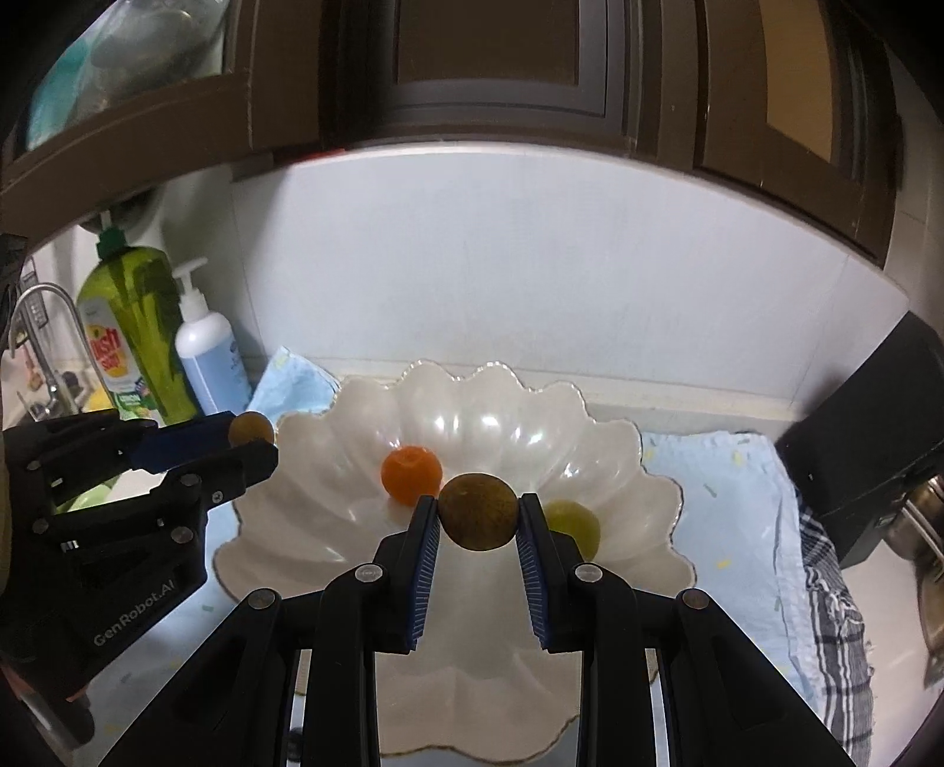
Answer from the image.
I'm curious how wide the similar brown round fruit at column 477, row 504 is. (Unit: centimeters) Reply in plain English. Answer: 2.4 cm, roughly.
